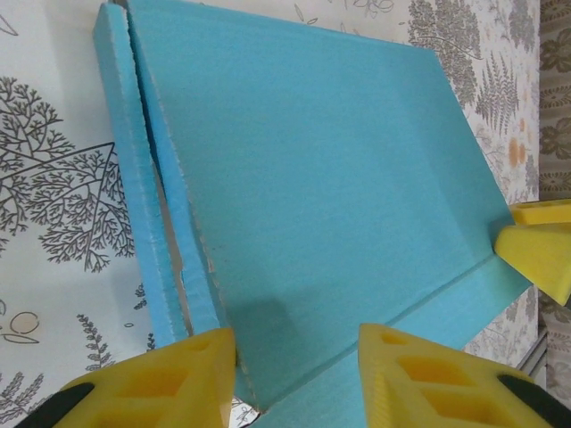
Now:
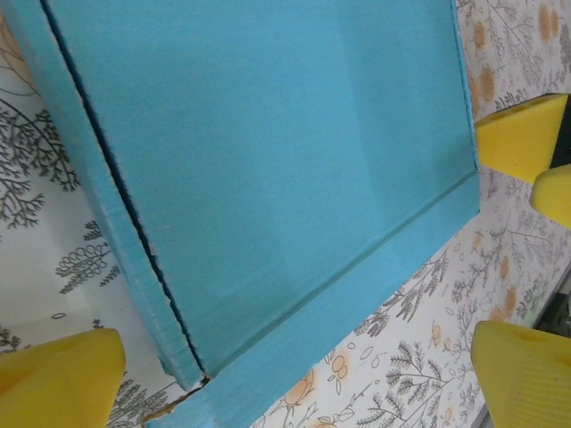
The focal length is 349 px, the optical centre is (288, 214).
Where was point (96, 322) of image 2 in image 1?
[150, 335]
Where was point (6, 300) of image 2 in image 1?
[101, 307]
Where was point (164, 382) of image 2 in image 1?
hidden
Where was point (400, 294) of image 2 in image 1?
hidden
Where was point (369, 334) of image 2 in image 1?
hidden
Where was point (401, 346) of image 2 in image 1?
hidden
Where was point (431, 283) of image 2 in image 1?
hidden
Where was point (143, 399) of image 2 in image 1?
hidden
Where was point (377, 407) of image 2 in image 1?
out of view
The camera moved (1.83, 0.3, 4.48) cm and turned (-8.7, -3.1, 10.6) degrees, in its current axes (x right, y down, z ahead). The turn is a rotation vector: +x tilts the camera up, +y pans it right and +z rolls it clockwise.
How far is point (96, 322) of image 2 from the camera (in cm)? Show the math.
In image 1: (150, 335)
Lens distortion: small
With the camera's turn undone = (150, 335) rotated by (8.7, 3.1, -10.6) degrees = (195, 297)
Shift in x = 195 - 96 = 99 px
Pixels from centre = 195 - 288 = -93 px
Depth = (focal length · move right - pixels from centre · move ahead) / shift = (349 · 1.83 - (-93) · 4.48) / 99 = (638.67 - (-416.64)) / 99 = 1055.31 / 99 = 10.7 cm
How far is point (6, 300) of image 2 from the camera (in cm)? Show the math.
In image 1: (101, 307)
Lens distortion: small
With the camera's turn undone = (101, 307) rotated by (8.7, 3.1, -10.6) degrees = (145, 280)
Shift in x = 145 - 6 = 139 px
Pixels from centre = 145 - 288 = -143 px
Depth = (focal length · move right - pixels from centre · move ahead) / shift = (349 · 1.83 - (-143) · 4.48) / 139 = (638.67 - (-640.64)) / 139 = 1279.31 / 139 = 9.2 cm
